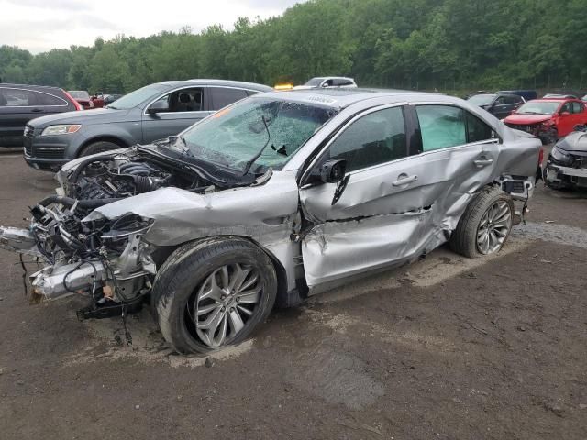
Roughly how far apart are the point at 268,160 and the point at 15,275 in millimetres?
2661

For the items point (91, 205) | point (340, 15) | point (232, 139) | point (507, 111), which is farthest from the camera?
point (340, 15)

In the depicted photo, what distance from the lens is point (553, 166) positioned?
7.96m

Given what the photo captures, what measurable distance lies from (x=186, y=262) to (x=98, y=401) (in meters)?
0.92

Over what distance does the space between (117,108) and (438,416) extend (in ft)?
23.0

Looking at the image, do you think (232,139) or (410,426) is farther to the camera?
(232,139)

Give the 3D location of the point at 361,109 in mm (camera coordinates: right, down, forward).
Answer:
(541, -875, 3785)

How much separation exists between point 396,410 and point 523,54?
55.8 metres

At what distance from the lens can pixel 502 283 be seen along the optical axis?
4410 mm

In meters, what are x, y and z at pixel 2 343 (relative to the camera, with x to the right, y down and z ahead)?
(-2.00, 0.85, 3.29)

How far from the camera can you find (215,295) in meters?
3.07

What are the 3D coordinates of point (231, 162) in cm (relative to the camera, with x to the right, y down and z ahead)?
(-47, -44, 363)

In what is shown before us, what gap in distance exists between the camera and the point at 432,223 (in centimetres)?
435

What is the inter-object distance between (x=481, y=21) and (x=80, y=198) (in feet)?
199

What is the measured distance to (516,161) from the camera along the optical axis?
5.00 metres

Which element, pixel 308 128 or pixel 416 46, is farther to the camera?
pixel 416 46

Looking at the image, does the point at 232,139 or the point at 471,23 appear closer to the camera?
the point at 232,139

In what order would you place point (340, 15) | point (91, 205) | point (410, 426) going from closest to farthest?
point (410, 426), point (91, 205), point (340, 15)

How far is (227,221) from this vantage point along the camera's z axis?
9.93 feet

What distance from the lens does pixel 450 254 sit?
5.02 meters

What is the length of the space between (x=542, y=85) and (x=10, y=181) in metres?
48.6

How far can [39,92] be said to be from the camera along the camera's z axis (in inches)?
412

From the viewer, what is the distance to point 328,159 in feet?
11.5
